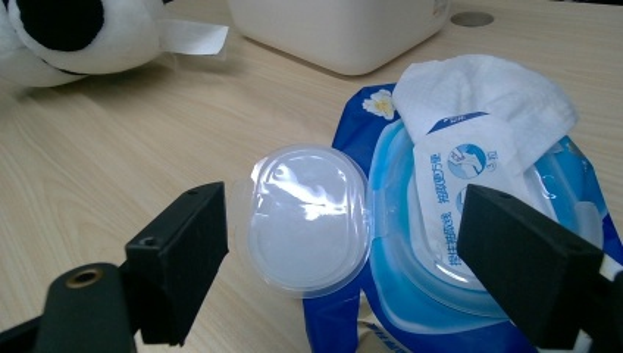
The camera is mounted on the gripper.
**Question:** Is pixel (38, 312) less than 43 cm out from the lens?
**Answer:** Yes.

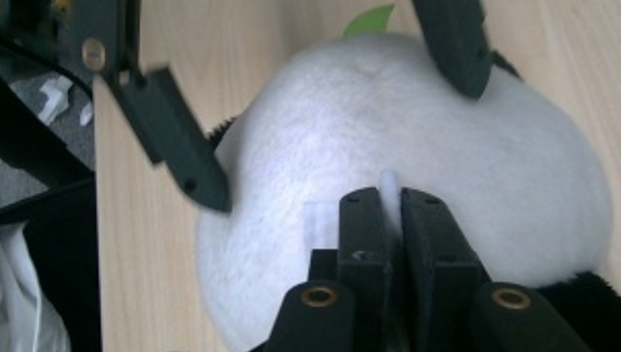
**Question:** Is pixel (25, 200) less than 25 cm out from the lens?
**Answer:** No.

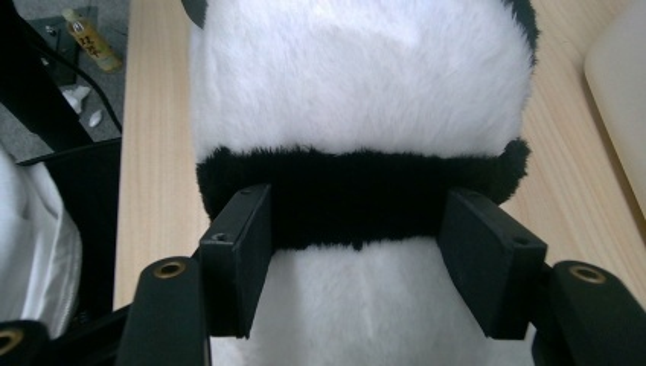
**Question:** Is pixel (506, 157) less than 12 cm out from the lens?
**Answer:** Yes.

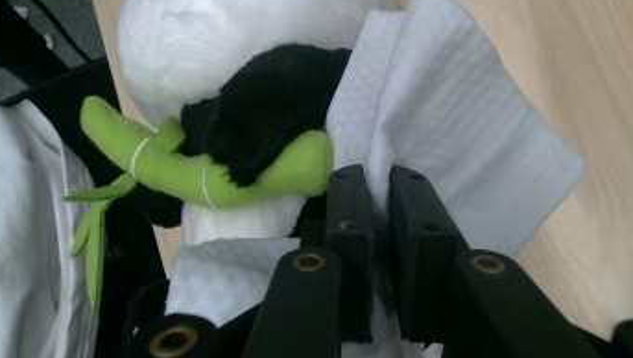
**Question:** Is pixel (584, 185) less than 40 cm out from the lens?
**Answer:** Yes.

